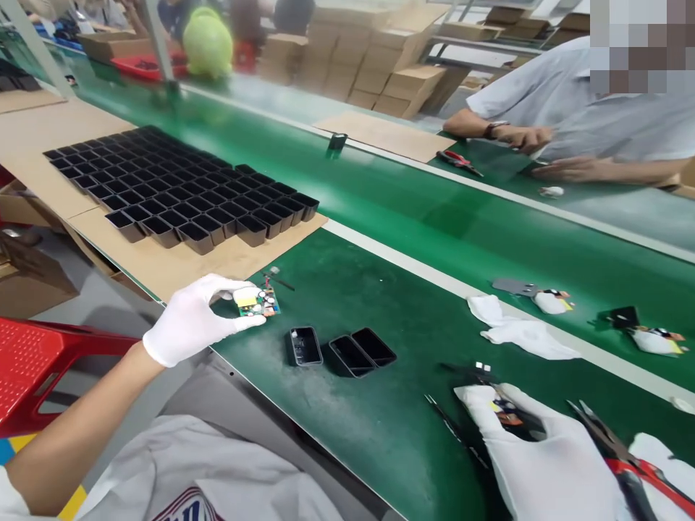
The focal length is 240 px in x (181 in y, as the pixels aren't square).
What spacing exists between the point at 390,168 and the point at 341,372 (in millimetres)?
685

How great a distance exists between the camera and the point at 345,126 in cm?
86.4

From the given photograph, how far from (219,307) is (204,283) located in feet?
0.318

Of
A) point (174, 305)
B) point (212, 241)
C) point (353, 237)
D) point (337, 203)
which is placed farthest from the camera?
point (337, 203)

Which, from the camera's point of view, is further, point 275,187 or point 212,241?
point 275,187

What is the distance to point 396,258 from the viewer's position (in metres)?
0.508

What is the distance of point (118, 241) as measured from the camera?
330 mm

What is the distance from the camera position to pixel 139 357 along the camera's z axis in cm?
20.8

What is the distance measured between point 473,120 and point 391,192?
0.559m

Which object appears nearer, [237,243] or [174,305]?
[174,305]

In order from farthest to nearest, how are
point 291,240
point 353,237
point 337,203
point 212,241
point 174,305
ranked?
1. point 337,203
2. point 353,237
3. point 291,240
4. point 212,241
5. point 174,305

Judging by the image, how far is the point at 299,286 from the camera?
1.313ft

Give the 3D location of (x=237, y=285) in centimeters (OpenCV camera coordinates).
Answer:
(-13.2, 4.3, 27.6)

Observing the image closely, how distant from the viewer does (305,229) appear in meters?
0.484

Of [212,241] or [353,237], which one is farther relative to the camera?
[353,237]

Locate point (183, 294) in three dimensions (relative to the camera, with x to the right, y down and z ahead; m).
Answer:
(-0.183, 0.054, 0.237)

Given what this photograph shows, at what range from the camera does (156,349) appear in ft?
0.670

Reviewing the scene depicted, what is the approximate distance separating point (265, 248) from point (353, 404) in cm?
32.0

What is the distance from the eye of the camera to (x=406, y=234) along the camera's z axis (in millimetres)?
629

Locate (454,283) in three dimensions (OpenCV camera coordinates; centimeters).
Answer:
(16.9, 5.3, 50.6)

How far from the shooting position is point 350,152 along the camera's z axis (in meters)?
0.763

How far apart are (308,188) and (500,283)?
48.2 cm

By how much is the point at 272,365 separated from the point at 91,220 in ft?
1.610
